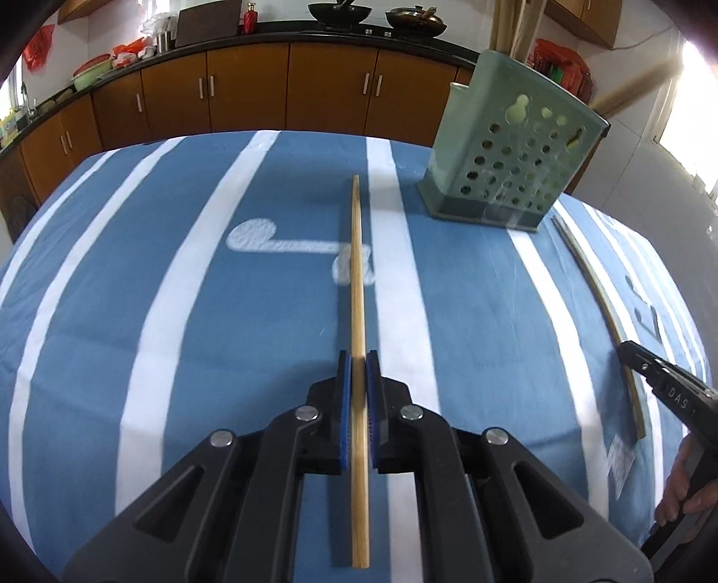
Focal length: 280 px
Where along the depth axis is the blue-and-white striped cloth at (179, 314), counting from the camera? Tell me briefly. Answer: The blue-and-white striped cloth at (179, 314) appears at a camera distance of 13.1 cm.
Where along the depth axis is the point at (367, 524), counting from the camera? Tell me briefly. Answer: The point at (367, 524) appears at a camera distance of 8.2 cm.
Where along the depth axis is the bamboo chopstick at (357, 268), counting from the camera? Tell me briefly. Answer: The bamboo chopstick at (357, 268) appears at a camera distance of 16.2 cm.
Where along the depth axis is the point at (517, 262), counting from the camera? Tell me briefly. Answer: The point at (517, 262) appears at a camera distance of 20.2 cm.
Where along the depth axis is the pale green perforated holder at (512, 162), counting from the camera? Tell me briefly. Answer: The pale green perforated holder at (512, 162) appears at a camera distance of 17.1 cm.
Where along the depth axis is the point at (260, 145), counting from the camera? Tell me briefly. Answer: The point at (260, 145) appears at a camera distance of 25.5 cm.
